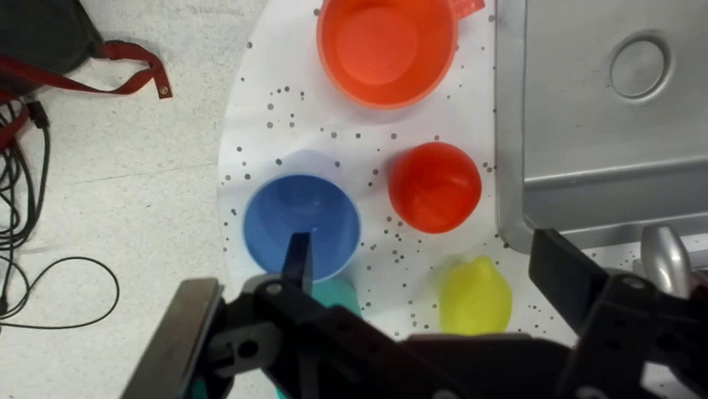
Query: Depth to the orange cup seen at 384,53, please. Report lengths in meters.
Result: It's about 0.204 m away.
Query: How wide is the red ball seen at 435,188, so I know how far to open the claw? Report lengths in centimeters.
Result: Something like 4.5 cm.
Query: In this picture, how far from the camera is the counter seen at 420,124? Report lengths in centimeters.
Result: Roughly 21.6 cm.
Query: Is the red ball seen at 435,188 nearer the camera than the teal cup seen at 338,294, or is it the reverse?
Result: The red ball.
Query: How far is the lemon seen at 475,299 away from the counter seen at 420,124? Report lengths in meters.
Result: About 0.096 m, straight-line.
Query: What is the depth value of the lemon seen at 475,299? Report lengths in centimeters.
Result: It's roughly 21.1 cm from the lens.
